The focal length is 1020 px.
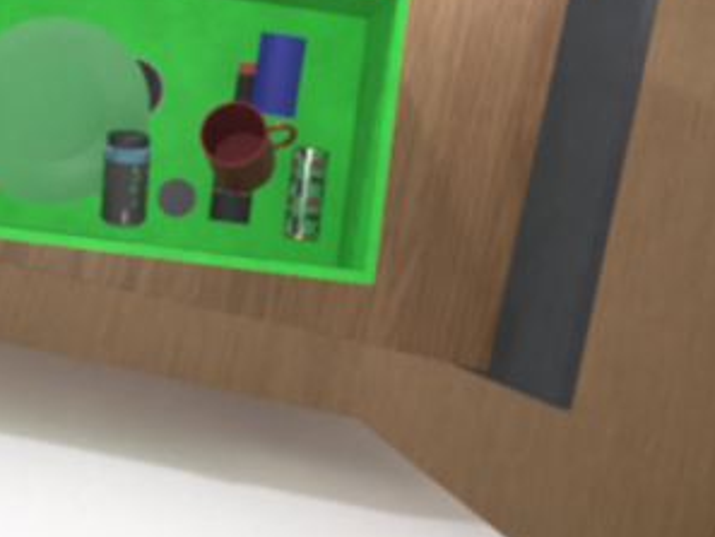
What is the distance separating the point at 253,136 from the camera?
1409mm

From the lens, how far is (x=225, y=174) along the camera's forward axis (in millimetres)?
1326

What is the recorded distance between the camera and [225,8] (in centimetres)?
146.0

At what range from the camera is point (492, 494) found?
234.1 cm

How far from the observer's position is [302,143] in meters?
1.497

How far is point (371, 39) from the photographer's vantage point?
4.816ft

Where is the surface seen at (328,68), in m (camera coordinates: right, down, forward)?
(-0.043, -0.297, 1.502)

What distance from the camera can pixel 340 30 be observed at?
4.933 feet

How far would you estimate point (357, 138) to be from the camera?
4.867 ft

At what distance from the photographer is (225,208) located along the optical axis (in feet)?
4.647

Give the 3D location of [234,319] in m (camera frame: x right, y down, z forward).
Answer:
(-0.264, 0.108, 2.183)

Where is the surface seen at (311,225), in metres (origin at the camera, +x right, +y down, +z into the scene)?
(-0.066, -0.062, 1.454)
